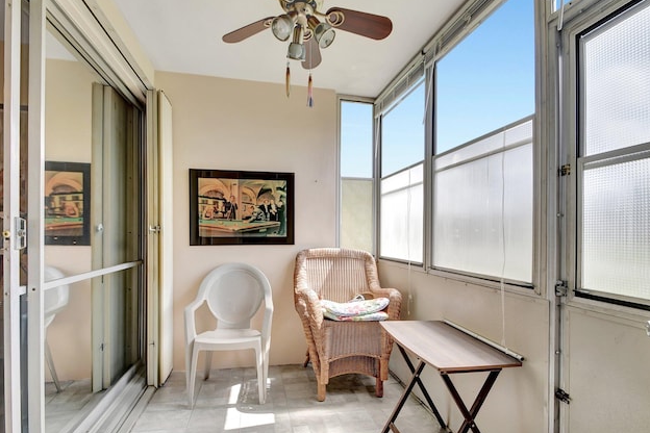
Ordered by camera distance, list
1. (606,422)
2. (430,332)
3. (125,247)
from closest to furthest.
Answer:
(606,422), (430,332), (125,247)

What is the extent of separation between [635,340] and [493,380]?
1.93 feet

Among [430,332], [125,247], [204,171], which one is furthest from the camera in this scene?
[204,171]

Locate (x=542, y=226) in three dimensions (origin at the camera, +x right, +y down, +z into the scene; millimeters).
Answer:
(957, 43, 1398)

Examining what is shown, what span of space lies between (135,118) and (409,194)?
2.35 meters

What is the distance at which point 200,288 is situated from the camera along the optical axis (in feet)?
8.89

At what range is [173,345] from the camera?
9.28ft

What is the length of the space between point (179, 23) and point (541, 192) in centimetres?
239

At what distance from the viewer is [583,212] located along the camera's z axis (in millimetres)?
1269

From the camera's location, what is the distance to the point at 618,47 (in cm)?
117

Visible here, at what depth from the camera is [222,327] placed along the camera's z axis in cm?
273

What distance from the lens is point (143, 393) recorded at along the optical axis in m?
2.39

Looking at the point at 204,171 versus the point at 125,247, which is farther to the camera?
the point at 204,171

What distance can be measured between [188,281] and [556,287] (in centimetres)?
271

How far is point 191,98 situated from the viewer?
9.46 ft

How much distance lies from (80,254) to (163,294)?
0.94 m

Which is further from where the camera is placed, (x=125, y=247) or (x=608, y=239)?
(x=125, y=247)

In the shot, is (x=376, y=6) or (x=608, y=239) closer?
(x=608, y=239)

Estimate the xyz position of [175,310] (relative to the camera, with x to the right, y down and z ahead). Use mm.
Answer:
(-1347, 849, 2839)

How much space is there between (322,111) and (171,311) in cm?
234

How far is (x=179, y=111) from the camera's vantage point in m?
2.86

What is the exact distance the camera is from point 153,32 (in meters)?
2.22

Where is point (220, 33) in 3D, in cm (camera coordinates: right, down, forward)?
(-75, -131, 226)
